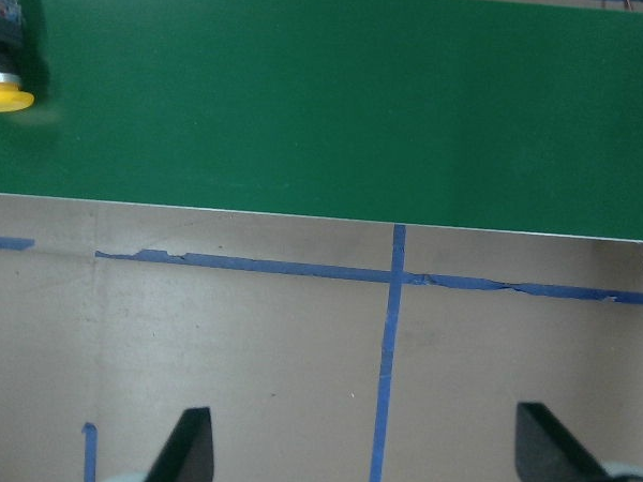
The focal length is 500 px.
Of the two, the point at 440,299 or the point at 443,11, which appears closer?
the point at 443,11

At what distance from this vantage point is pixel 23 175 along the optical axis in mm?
337

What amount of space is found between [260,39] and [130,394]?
1.019ft

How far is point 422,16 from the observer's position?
32.5cm

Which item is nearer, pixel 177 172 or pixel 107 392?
pixel 177 172

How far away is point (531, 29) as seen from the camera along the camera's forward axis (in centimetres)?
32.5

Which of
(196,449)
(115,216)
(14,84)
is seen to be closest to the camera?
(196,449)

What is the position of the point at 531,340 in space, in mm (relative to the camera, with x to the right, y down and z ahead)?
(176, 84, 420)

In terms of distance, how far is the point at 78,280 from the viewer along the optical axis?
420 mm

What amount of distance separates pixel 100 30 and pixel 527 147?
295 millimetres

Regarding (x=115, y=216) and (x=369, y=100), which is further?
(x=115, y=216)

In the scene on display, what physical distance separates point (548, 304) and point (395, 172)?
190 mm

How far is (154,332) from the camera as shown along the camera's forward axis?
1.391 ft

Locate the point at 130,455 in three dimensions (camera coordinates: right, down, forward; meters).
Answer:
(-0.167, 0.187, 0.436)

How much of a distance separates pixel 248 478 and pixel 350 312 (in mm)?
173

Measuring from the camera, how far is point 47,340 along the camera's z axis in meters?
0.426

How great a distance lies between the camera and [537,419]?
13.2 cm

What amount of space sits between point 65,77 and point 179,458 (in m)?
0.302

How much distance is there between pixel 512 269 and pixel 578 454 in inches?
12.47

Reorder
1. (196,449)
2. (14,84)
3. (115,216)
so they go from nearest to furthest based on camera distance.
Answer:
(196,449) < (14,84) < (115,216)

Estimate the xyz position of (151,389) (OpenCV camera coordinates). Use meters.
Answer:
(-0.146, 0.127, 0.429)

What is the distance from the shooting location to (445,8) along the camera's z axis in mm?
324

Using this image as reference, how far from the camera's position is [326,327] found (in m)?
0.421
